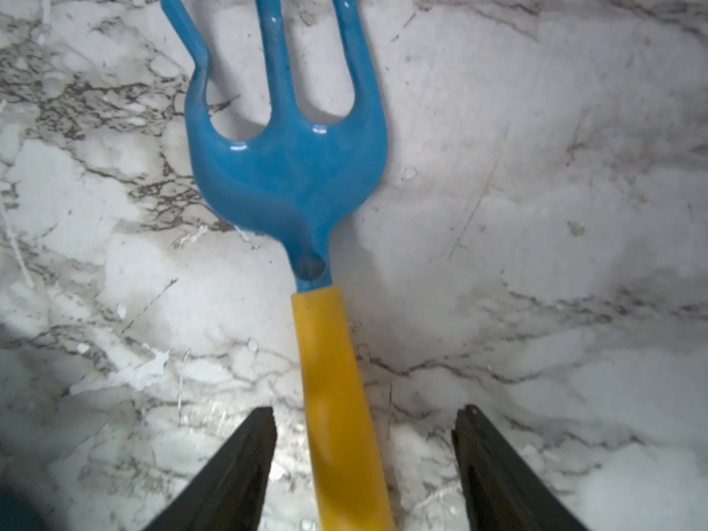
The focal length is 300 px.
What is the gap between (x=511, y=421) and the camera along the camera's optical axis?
0.367 ft

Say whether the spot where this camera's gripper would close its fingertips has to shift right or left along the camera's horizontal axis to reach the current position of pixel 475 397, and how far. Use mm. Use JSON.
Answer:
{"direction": "right", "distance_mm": 43}

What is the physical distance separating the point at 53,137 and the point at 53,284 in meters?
0.060

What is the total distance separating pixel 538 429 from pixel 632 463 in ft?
0.112

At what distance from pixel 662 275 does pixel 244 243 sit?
0.523ft

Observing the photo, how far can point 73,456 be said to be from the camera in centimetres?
13.3

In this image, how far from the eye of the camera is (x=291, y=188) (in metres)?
0.105

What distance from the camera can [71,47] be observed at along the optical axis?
0.133m

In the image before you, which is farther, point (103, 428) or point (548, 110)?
point (103, 428)

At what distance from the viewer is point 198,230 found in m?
0.126

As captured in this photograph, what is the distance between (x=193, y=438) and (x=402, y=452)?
0.086 m

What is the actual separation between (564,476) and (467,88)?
141 millimetres

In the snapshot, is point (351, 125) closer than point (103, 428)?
Yes

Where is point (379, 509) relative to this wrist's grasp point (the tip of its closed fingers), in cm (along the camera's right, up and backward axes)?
(0.5, -2.9, -0.6)

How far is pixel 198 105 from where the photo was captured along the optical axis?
11.4 centimetres

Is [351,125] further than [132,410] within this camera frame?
No

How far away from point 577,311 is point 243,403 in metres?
0.134

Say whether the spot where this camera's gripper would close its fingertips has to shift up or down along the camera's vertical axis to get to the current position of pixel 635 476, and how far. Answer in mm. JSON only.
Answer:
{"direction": "down", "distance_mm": 24}

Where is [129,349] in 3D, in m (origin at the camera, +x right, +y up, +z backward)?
(-0.095, -0.033, -0.130)

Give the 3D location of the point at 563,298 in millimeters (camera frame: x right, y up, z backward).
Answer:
(79, -11, -109)

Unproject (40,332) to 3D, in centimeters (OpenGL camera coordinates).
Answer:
(-13.6, -2.7, -13.5)

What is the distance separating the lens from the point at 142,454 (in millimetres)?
130

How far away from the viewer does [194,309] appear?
0.415 feet

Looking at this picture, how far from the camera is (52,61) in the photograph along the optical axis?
13.4cm

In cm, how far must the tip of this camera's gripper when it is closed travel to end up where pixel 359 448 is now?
0.9
